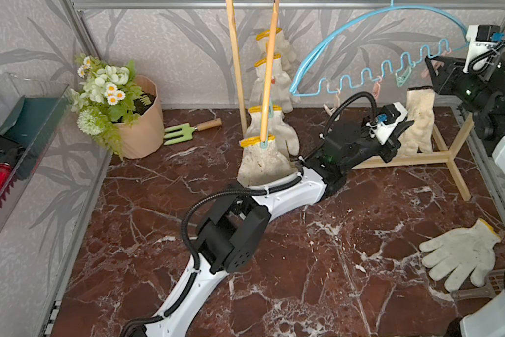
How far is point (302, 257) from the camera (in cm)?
90.7
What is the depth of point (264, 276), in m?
0.875
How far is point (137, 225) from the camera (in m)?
0.950
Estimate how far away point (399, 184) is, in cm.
104.3
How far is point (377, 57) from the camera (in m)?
1.126
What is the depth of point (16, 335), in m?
0.784
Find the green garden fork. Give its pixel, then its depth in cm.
(184, 132), 116.2 cm
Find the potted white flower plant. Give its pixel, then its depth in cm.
(122, 107), 88.7 cm
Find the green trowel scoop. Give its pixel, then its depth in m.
(19, 147), 0.676 m
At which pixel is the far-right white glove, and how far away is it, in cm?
(454, 254), 90.7 cm
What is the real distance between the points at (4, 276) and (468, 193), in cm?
113.1
